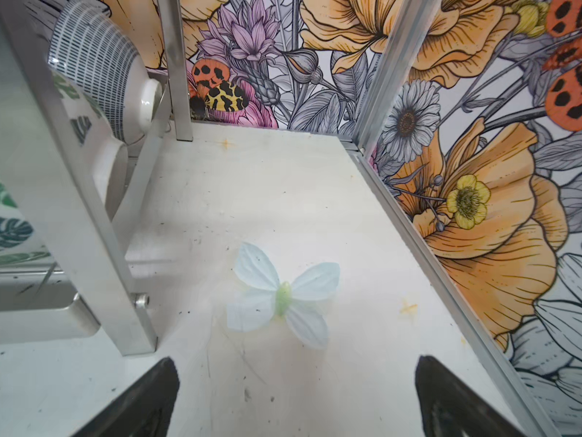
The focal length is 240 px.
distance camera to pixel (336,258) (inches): 10.1
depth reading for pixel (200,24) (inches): 13.7
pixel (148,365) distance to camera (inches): 6.3
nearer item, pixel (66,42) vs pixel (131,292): pixel (131,292)
